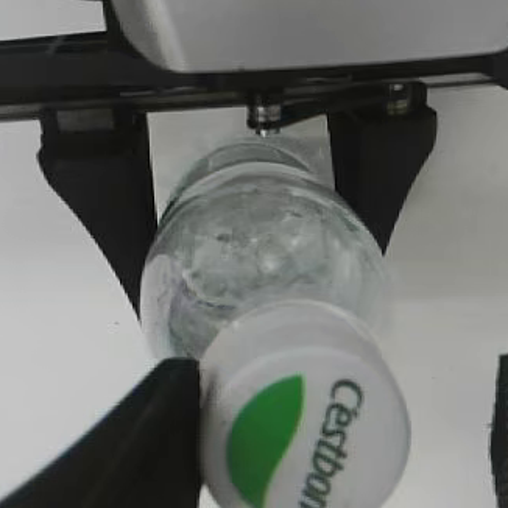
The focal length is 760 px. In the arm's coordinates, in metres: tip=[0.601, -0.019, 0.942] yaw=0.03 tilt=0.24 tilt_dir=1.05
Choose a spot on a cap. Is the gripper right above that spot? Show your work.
Cap: pixel (307, 430)
Spot straight below the gripper: (353, 415)
Error right in the picture ≈ -0.008 m
Error up in the picture ≈ 0.003 m
Picture right, in the arm's axes = (cos(yaw), sin(yaw)) = (cos(0.03), sin(0.03)) = (1.000, 0.030)
Picture up, in the arm's axes = (-sin(yaw), cos(yaw)) = (-0.030, 1.000)
Move = error right · picture right + error up · picture up = -0.008 · (1.000, 0.030) + 0.003 · (-0.030, 1.000) = (-0.008, 0.003) m
Target = tip + move = (0.601, -0.019) + (-0.008, 0.003) = (0.593, -0.016) m
Length of the move = √((-0.008)² + 0.003²) = 0.009 m
Lined up (within 0.02 m)? 0.009 < 0.02, so yes
